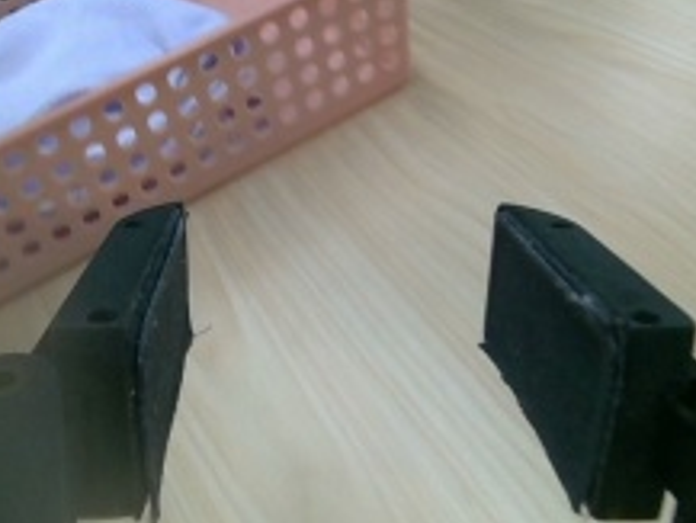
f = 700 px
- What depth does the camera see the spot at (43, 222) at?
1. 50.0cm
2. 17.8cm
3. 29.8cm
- 3
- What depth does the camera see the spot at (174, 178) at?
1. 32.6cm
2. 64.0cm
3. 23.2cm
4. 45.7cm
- 1
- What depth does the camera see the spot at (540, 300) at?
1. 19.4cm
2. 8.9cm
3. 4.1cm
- 2
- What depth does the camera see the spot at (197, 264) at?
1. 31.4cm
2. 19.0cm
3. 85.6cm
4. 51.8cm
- 1
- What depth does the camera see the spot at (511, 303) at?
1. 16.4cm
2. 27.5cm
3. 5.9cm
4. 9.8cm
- 4
